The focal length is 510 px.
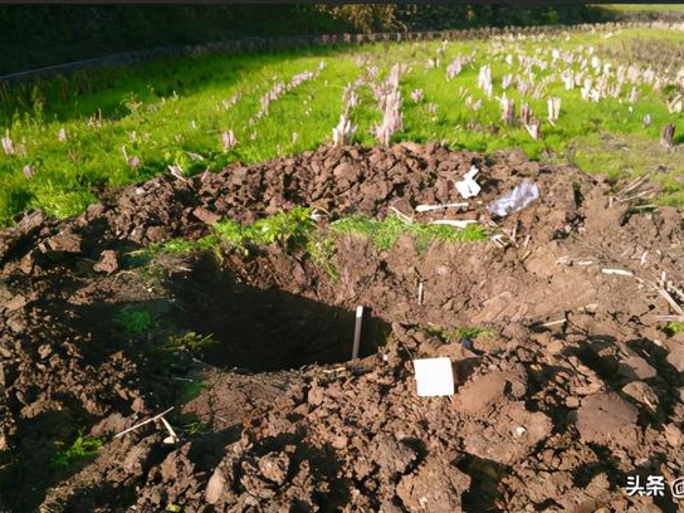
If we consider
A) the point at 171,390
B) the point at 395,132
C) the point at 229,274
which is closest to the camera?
the point at 171,390

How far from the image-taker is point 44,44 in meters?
11.0

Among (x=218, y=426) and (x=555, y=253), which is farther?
(x=555, y=253)

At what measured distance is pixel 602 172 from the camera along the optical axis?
5782 millimetres

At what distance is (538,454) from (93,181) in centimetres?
499

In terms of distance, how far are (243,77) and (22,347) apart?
7.47 meters

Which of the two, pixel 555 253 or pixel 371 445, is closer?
pixel 371 445

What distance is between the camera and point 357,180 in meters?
5.27

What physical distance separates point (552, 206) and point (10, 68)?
32.6 ft

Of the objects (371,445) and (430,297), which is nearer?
(371,445)

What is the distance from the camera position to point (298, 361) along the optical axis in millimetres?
4620

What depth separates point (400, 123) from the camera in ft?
21.6

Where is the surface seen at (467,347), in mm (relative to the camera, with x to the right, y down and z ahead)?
(837, 610, 3392)

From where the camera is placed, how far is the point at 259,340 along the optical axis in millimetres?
4423

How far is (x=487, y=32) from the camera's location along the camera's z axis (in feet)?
54.7

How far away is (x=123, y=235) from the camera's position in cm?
453

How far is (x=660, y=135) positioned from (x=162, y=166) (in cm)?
687

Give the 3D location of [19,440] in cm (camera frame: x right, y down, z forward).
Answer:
(-171, 98, 271)

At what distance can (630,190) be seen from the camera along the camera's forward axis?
5.27m

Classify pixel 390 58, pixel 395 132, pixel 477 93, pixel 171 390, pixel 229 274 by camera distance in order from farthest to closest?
pixel 390 58
pixel 477 93
pixel 395 132
pixel 229 274
pixel 171 390

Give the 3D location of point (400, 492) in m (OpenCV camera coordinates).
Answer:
(0.28, 1.13, 2.42)

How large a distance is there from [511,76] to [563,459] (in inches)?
314

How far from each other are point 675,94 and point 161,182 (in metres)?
9.14
